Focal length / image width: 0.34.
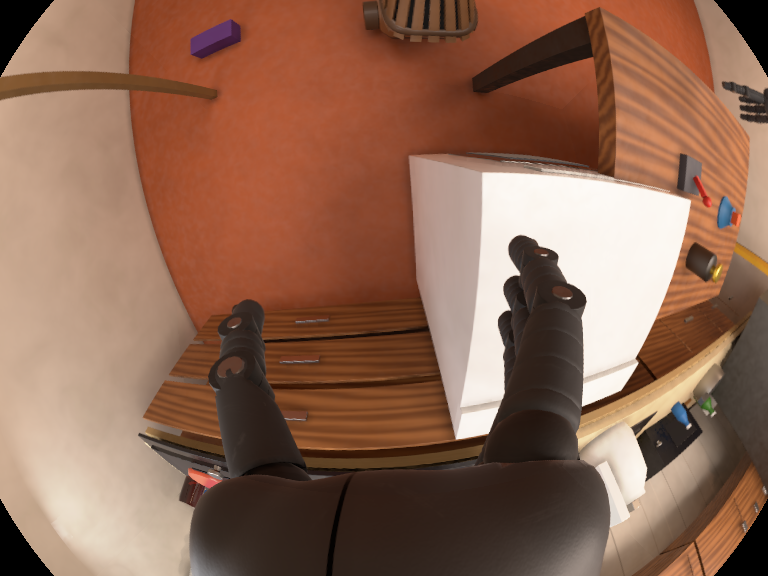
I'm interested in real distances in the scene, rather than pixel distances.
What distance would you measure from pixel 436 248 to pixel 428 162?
0.236 meters

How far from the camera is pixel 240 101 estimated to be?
0.869 metres

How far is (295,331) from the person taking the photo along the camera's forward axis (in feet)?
3.602

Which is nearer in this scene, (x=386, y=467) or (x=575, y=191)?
(x=575, y=191)

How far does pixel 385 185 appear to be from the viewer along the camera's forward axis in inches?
43.86

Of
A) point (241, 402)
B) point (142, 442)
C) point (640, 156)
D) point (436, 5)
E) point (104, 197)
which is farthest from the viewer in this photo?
point (142, 442)

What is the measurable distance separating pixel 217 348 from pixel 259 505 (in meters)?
1.262

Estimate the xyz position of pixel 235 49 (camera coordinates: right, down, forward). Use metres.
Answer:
(-0.689, -1.106, 0.723)

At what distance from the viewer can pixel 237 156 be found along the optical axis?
1.003 meters

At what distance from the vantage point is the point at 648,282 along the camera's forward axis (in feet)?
1.285

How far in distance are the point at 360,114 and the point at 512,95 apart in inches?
27.87

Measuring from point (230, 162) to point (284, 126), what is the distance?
0.320 meters

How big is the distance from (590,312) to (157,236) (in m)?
1.972

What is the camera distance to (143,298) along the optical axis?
1.046 m

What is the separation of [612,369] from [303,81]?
1.535 m

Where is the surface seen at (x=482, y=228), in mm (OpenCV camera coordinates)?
(136, -82, 340)

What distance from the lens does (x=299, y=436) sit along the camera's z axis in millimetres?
654

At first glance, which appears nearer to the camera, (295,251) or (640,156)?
(640,156)

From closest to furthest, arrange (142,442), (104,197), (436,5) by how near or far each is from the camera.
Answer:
(436,5) → (104,197) → (142,442)

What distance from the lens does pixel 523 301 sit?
4.24 inches

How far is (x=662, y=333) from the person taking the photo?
101.9 centimetres

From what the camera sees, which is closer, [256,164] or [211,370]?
[211,370]

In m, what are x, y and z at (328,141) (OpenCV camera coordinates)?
(-0.240, -0.634, 1.006)
